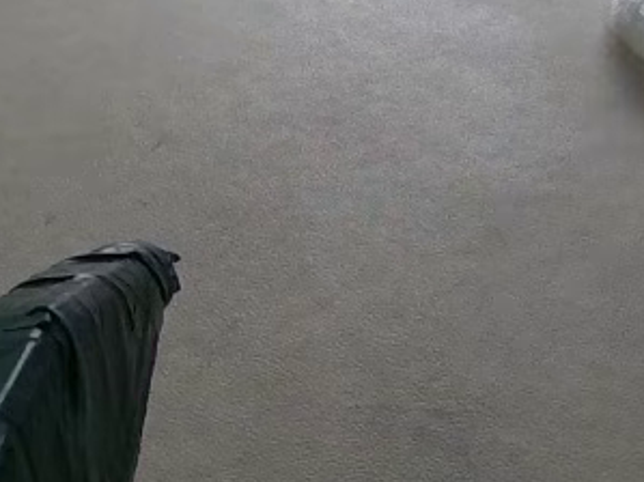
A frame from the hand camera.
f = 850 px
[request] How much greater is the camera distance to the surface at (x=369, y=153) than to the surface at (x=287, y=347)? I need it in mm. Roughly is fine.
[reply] 23 mm.
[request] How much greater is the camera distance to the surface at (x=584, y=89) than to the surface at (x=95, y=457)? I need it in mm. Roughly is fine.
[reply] 93 mm.
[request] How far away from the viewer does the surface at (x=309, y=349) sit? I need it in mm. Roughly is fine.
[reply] 137 mm.
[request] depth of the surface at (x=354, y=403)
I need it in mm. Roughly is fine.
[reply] 131 mm.
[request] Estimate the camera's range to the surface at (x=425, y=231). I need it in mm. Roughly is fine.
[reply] 150 mm.
